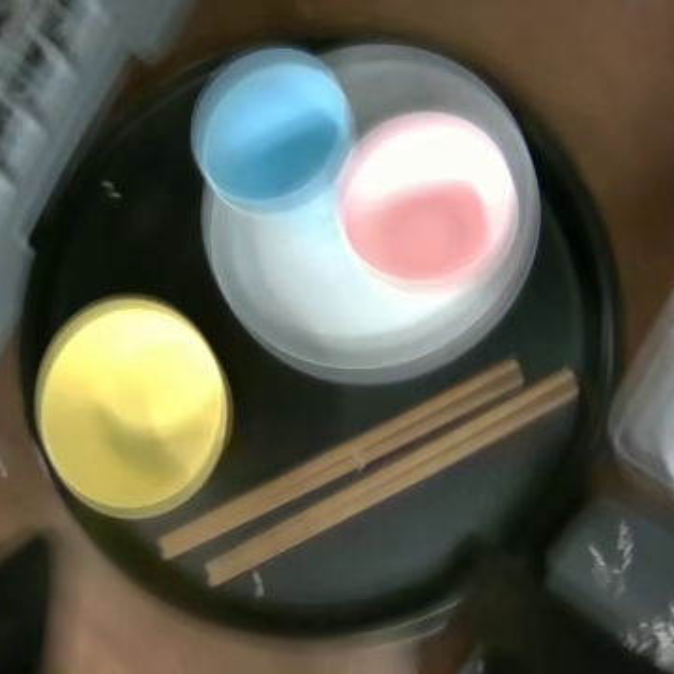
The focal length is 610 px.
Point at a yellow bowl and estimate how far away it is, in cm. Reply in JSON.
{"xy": [131, 380], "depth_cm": 39.5}
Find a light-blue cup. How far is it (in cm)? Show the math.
Position in the image: (272, 124)
Edges: (273, 49), (273, 214)
Span in pixels = 214 - 49 = 165 px
Physical span ~ 8.2 cm
Depth = focal length * physical span / span in pixels = 610 * 8.2 / 165 = 30.3 cm
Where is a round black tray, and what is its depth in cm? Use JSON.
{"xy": [367, 579], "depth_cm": 35.0}
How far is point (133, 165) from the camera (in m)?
0.415
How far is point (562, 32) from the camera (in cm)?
34.8
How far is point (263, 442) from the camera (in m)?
0.375
